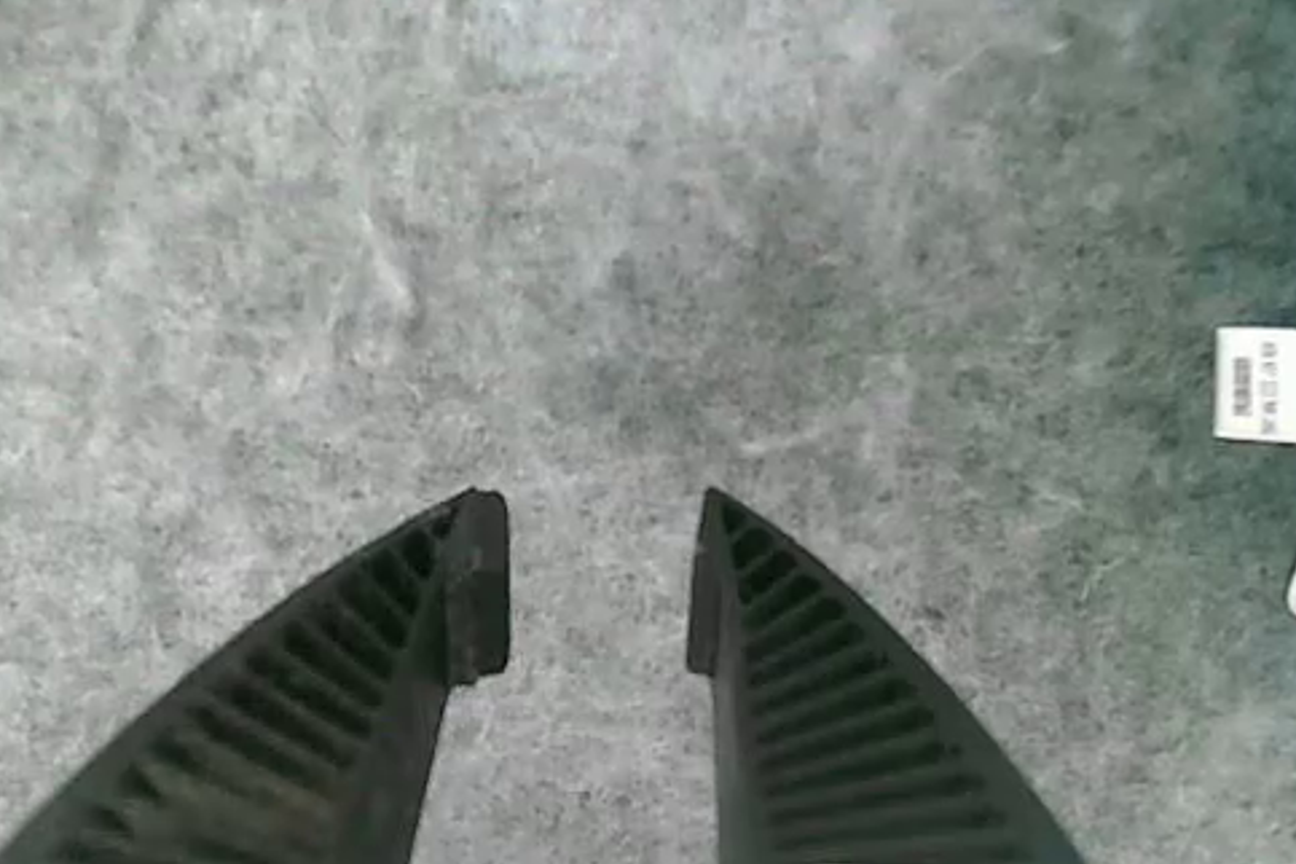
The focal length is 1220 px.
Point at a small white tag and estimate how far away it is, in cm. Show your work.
Location: (1286, 382)
Endpoints: (1289, 328), (1289, 444)
Apparent size = 444 - 328 = 116 px
Actual size ~ 1.3 cm
Depth = focal length * actual size / apparent size = 1220 * 1.3 / 116 = 13.7 cm
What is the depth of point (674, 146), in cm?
14.4
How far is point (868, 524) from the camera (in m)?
0.155
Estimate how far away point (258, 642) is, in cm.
10.2
